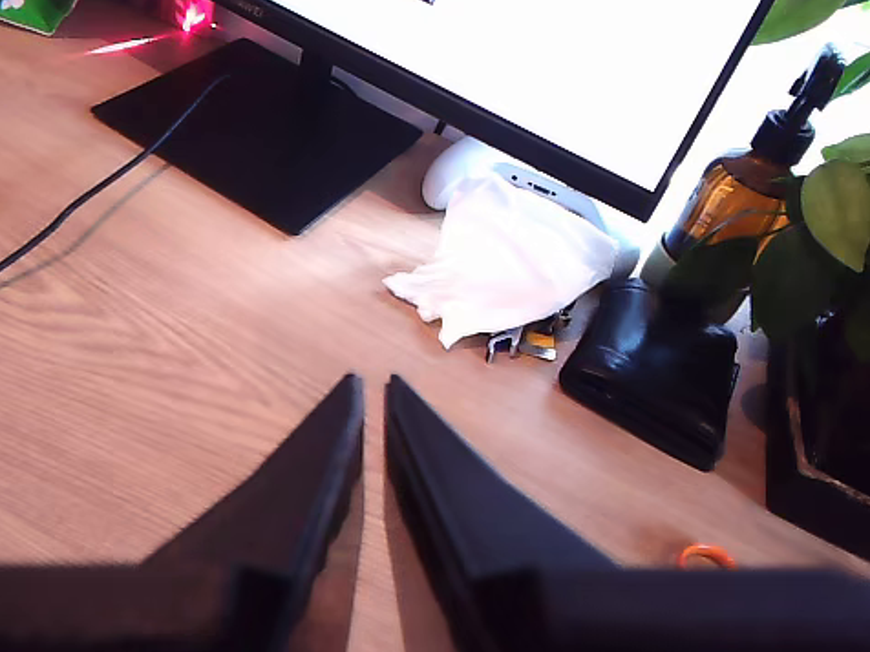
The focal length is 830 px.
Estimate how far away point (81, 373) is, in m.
0.423
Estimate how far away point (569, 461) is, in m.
0.451
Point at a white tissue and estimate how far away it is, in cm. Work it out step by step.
Pixel: (516, 258)
Opposite edges: (444, 345), (555, 203)
Apparent size = sqrt((555 - 444)**2 + (345 - 203)**2) = 180 px
Actual size ~ 11.1 cm
Depth = focal length * actual size / apparent size = 830 * 11.1 / 180 = 51.2 cm
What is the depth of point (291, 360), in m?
0.461
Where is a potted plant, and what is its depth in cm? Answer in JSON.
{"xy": [836, 280], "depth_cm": 40.5}
